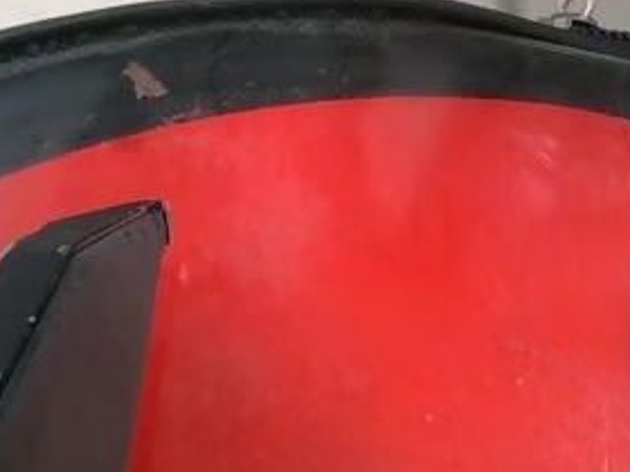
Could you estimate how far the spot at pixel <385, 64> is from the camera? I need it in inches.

The spot at pixel <385, 64> sits about 4.7in away.

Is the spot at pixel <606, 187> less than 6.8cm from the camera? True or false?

false

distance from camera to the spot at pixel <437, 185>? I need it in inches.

Maybe 4.3in.

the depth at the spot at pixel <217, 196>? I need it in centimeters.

11.2cm.

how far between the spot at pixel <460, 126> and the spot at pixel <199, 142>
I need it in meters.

0.034m

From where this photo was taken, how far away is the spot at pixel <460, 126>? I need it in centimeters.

11.6cm.

